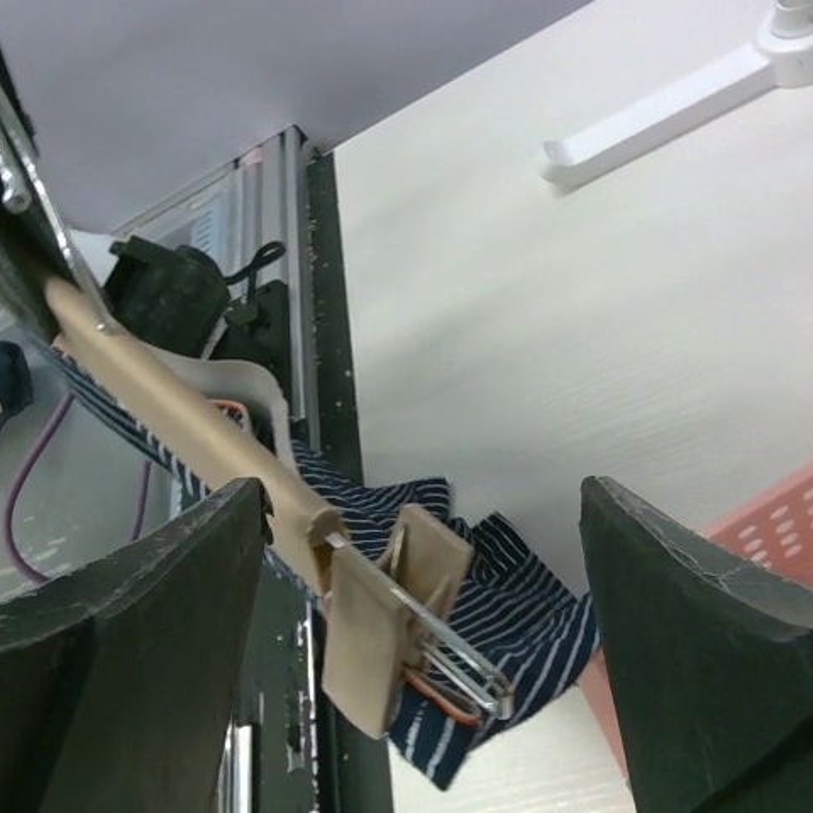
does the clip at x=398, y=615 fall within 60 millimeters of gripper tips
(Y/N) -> Y
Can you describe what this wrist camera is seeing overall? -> Dark gripper fingers come in from the lower left and lower right, and between them is a beige hanger-like bar with a clip at its end and dark striped fabric beside it. A white surface fills much of the right side, with a pink perforated container at its edge. On the left are a dark-edged metal rail, some black equipment and a purple cable.
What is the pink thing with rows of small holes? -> It looks like a plastic basket or bin, only partly in view.
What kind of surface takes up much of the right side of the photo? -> It is a plain white, flat surface, like a tabletop or panel.
